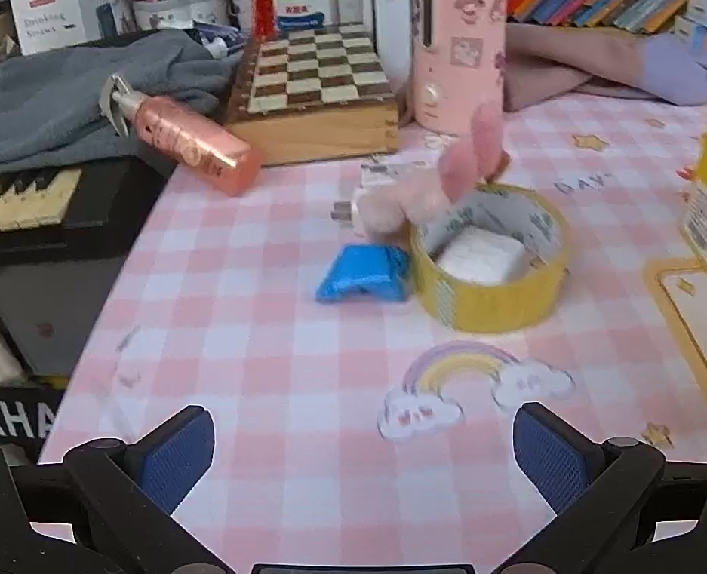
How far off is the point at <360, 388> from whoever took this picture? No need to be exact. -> The camera is 29 centimetres from the point at <360, 388>.
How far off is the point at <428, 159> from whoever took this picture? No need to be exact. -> The camera is 47 centimetres from the point at <428, 159>.
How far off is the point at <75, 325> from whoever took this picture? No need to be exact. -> The camera is 103 centimetres from the point at <75, 325>.
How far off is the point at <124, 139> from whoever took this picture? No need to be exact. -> The camera is 46 centimetres from the point at <124, 139>.
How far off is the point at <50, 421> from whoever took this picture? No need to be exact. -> The camera is 78 centimetres from the point at <50, 421>.
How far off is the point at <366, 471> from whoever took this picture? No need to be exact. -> The camera is 25 centimetres from the point at <366, 471>.
